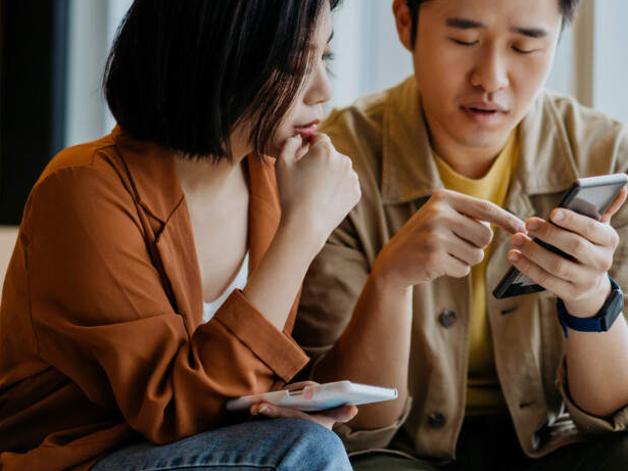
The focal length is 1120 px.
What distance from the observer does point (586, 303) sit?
51.7 inches

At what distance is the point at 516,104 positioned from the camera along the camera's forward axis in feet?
4.72

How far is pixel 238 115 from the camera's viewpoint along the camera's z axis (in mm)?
1297

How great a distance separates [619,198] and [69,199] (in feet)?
2.01

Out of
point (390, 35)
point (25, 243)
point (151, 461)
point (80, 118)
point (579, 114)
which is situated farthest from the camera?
point (80, 118)

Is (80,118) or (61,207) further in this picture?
(80,118)

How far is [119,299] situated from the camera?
1.19m

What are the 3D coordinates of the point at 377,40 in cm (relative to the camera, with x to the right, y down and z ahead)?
(15, -46, 260)

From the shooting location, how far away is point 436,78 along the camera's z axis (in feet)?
4.77

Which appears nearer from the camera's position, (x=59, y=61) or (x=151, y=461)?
(x=151, y=461)

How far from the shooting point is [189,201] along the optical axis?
134cm

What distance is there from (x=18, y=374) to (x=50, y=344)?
88mm

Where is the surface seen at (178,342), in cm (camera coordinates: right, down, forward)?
(-14, 11, 119)

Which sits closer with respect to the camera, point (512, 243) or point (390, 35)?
point (512, 243)

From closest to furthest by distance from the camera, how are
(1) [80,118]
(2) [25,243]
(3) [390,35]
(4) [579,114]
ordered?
(2) [25,243]
(4) [579,114]
(3) [390,35]
(1) [80,118]

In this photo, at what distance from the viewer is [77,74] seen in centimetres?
295

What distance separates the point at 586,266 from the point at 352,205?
11.3 inches

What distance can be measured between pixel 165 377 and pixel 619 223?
65 centimetres

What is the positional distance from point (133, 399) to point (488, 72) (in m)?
0.60

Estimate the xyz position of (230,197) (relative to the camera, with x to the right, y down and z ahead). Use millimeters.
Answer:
(-103, -47, 1397)

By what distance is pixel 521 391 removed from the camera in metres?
1.44

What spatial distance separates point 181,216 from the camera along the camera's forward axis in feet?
4.21

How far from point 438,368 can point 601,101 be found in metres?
0.62
